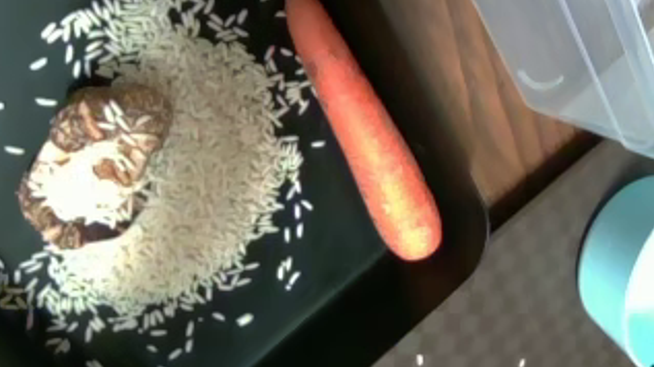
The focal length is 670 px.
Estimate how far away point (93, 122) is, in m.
0.224
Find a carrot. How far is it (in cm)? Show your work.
Position in the image: (384, 170)
Endpoints: (334, 132), (384, 109)
Size in pixels = sqrt((384 - 334)^2 + (132 - 109)^2) = 55 px
Real size ≈ 2.3 cm
Distance from the camera = focal length * real size / size in pixels = 670 * 2.3 / 55 = 28.0 cm
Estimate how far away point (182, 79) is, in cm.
25.7
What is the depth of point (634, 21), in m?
0.226
